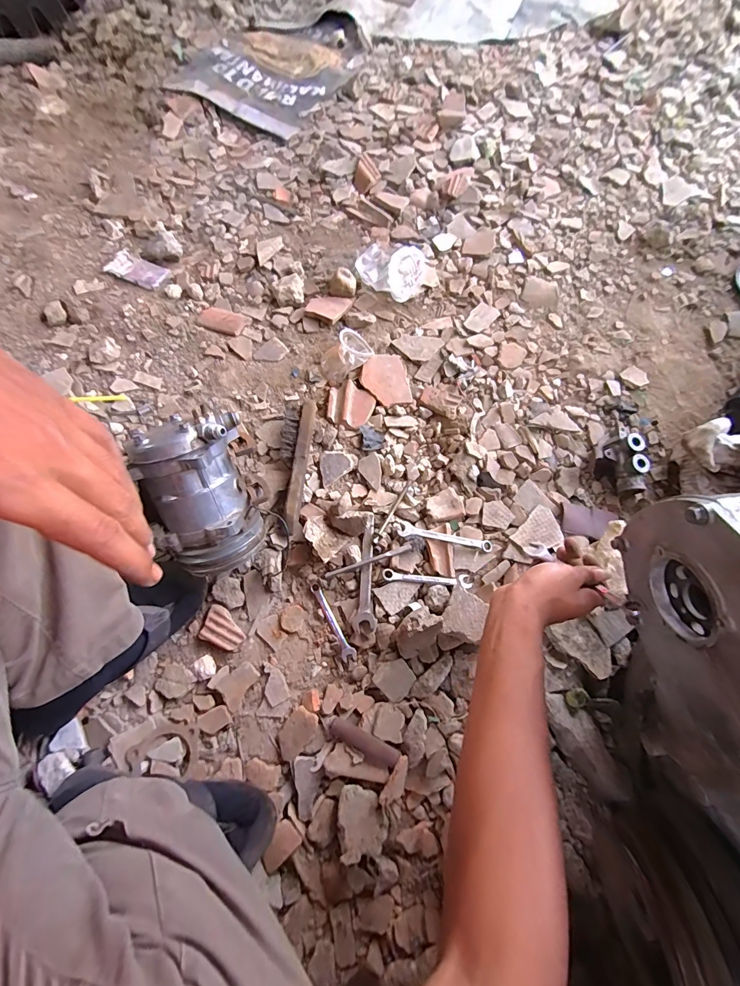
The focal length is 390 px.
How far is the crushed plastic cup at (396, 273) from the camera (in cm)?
77.2
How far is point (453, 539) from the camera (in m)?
0.615
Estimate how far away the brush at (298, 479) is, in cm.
65.2
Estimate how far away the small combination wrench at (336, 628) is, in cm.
59.7
